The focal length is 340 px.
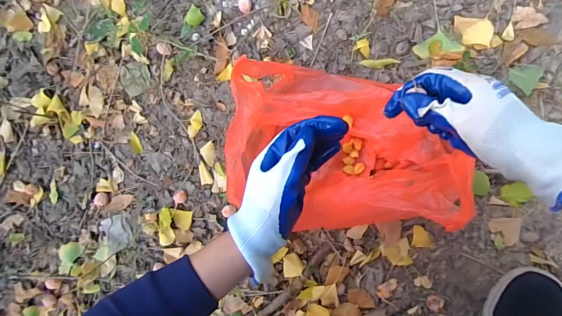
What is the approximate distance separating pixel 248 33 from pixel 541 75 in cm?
43.6

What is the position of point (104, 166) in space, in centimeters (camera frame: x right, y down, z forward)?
(-32.1, 1.5, 62.6)

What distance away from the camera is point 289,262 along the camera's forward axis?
0.58m

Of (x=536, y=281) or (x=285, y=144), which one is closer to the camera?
(x=285, y=144)

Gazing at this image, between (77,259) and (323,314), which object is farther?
(77,259)

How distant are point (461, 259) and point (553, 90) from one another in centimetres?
27.9

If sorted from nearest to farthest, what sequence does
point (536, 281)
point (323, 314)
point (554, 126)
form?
point (554, 126) < point (536, 281) < point (323, 314)

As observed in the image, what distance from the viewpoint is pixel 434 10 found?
50.9cm

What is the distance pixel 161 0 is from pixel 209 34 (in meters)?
0.11

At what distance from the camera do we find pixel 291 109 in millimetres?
506

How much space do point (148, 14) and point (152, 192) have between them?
305 millimetres

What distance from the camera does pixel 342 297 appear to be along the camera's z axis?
57.5 centimetres

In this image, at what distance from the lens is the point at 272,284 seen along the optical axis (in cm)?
58.7

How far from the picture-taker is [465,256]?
0.53 meters

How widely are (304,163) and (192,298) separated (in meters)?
0.18

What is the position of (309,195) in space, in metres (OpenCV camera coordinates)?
(0.042, 0.056, 0.509)

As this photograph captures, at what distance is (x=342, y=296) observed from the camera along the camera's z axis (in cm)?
57.5

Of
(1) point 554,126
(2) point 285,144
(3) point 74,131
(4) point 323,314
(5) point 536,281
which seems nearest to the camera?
(1) point 554,126

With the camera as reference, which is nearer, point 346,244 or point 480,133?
point 480,133

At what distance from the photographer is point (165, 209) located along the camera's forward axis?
589mm

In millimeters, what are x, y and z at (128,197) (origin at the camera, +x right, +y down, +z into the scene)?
(-276, 72, 622)

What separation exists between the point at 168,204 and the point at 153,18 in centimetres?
31.7

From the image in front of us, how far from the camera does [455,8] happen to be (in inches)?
19.97
